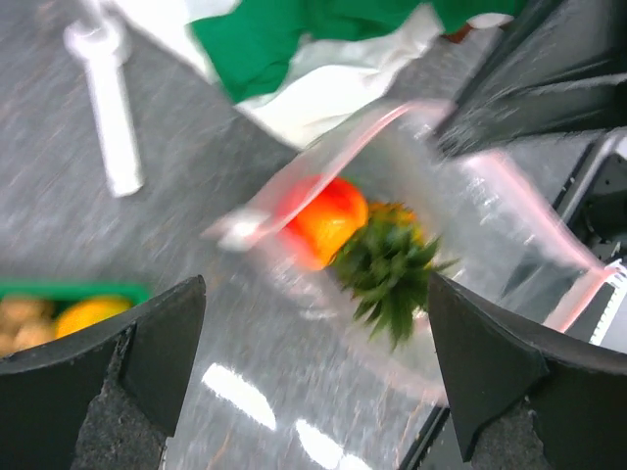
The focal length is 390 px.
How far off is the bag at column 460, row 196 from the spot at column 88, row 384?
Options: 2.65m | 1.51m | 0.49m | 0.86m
0.49m
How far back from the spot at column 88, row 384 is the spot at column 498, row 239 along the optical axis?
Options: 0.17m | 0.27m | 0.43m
0.43m
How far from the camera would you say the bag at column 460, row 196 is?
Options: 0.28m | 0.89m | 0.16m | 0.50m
0.50m
